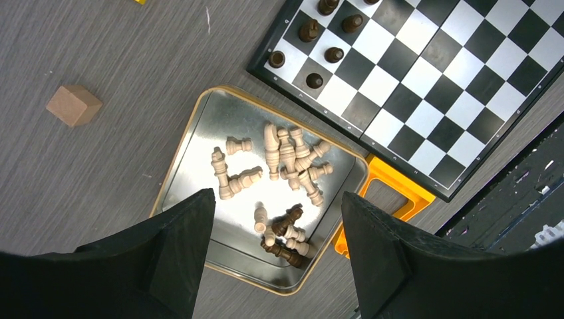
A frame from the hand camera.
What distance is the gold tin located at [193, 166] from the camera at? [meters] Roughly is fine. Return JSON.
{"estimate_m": 0.33}
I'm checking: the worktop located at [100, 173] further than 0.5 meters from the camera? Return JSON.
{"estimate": false}
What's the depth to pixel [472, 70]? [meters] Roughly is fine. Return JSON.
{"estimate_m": 0.30}
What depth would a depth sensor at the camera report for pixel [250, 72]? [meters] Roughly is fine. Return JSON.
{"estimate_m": 0.29}
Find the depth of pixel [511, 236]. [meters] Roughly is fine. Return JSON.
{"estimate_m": 0.38}
